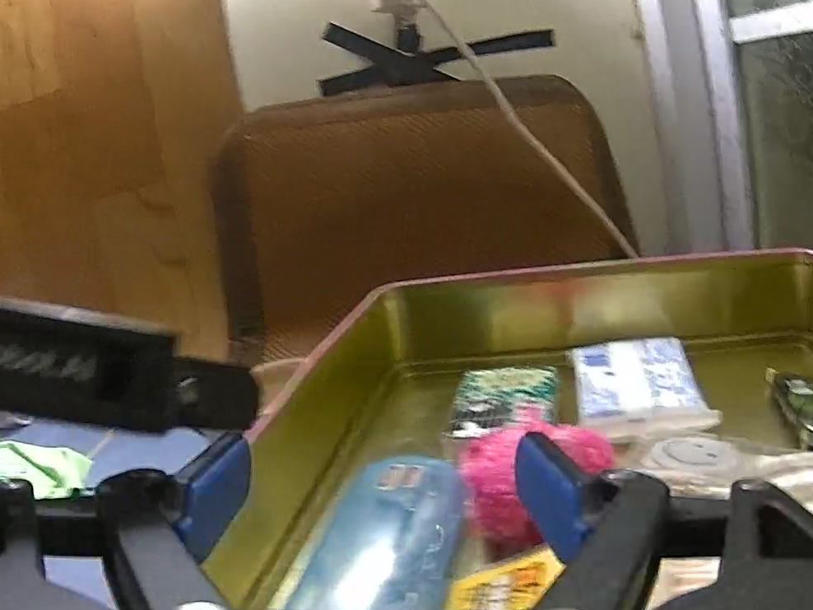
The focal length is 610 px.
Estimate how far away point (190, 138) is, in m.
0.554
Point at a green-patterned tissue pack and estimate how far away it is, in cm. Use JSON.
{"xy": [504, 401], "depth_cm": 32.3}
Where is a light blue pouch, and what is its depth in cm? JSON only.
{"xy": [387, 535], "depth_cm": 22.0}
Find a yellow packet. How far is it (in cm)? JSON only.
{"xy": [499, 581], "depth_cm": 20.1}
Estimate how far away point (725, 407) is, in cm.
30.4
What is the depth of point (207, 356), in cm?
59.5
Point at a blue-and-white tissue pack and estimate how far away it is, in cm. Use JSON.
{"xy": [638, 388], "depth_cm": 31.6}
